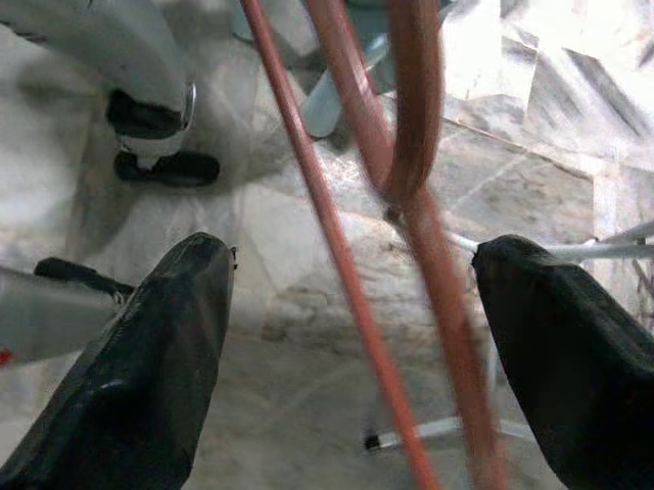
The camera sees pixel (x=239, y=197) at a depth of 855 millimetres.
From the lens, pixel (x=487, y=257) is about 95 millimetres away.
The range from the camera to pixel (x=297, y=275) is 869 millimetres.
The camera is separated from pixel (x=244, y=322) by 830 millimetres.
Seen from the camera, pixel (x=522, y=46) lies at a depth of 1119 millimetres.
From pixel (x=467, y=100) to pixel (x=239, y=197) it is 623 millimetres.
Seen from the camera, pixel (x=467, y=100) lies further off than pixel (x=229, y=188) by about 191 millimetres.
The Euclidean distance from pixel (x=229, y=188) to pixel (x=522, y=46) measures 882 millimetres.
